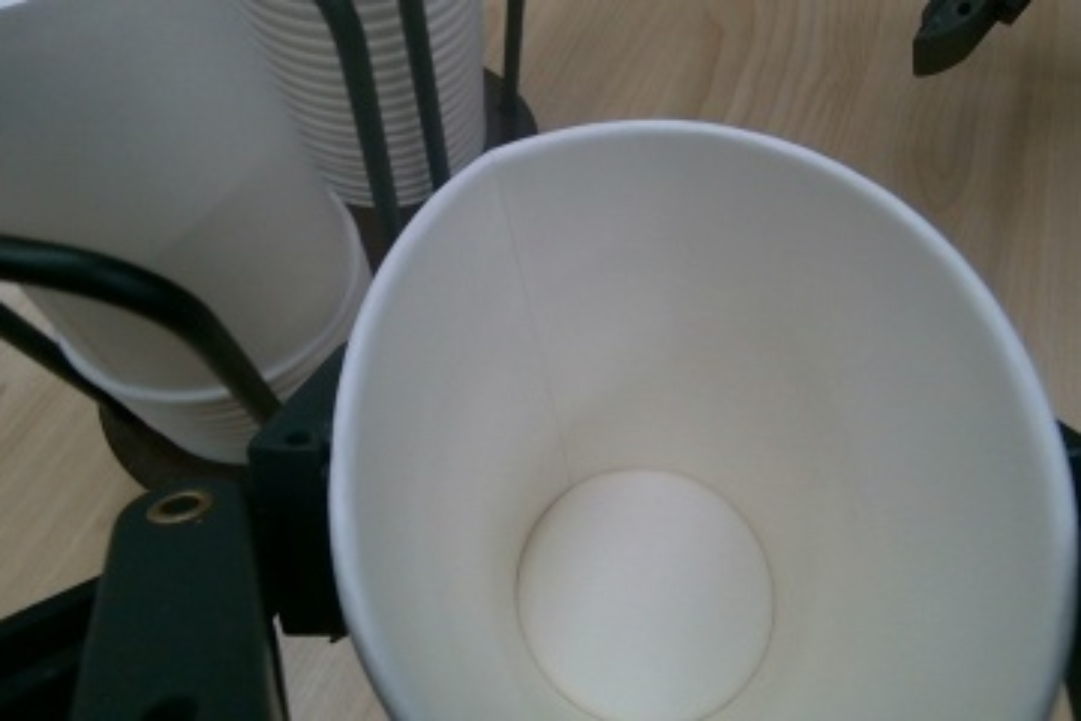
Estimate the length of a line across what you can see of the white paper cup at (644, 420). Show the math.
Physical span: about 7.2 cm
Edges: (334, 420), (1052, 420)
Span in the image = 1052 - 334 = 718 px
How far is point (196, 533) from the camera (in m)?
0.063
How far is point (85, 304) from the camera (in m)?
0.126
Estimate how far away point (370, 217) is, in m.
0.238
